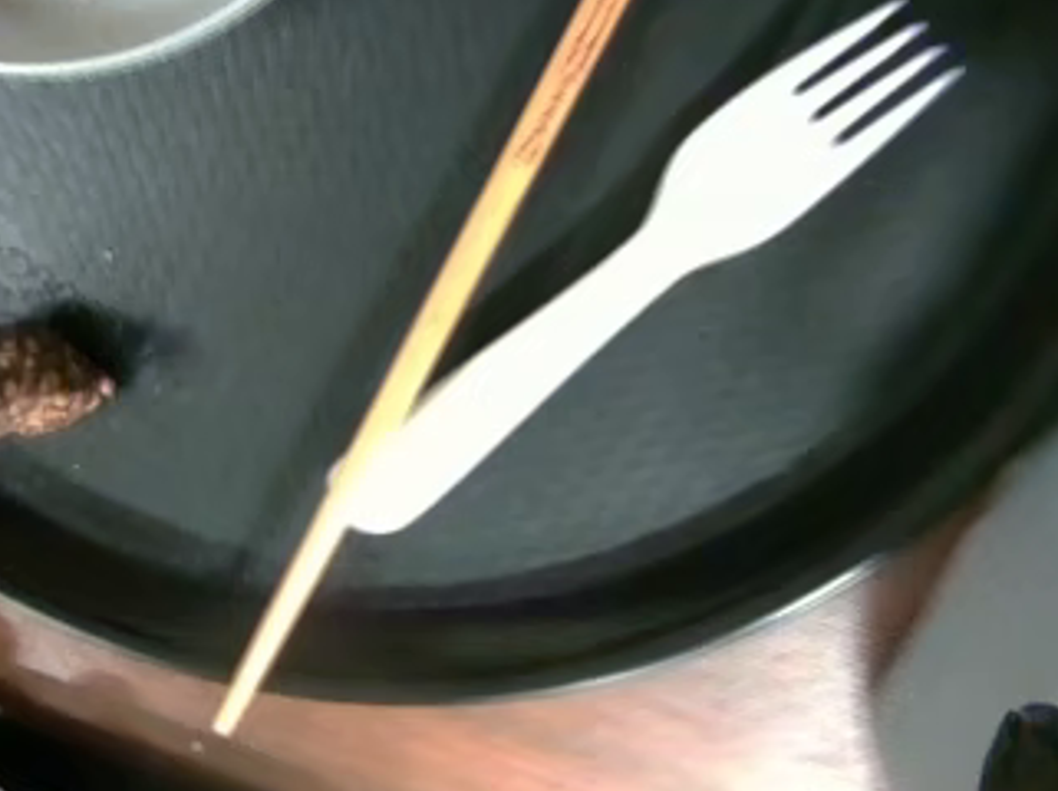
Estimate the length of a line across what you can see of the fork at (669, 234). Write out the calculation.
Actual size ≈ 15.2 cm
Endpoints: (358, 484), (922, 33)
Size in pixels = √((922 − 358)² + (484 − 33)²) = 722 px
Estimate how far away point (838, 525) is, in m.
0.230
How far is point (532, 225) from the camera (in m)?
0.226
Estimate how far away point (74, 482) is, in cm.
28.2
